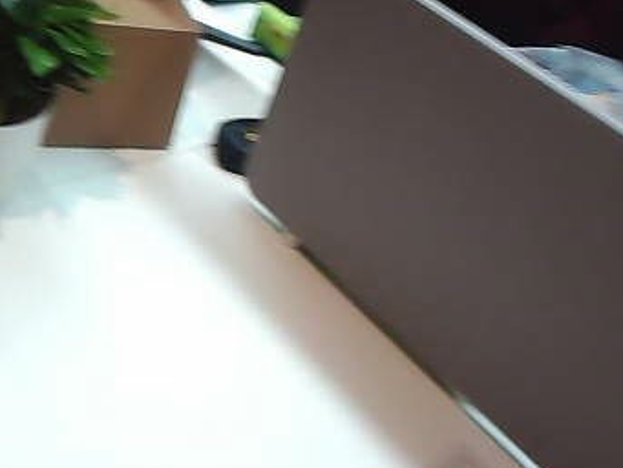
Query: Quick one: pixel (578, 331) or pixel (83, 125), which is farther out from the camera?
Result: Pixel (83, 125)
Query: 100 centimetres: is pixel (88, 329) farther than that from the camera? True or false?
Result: False
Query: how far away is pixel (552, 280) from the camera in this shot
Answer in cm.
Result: 75.9 centimetres
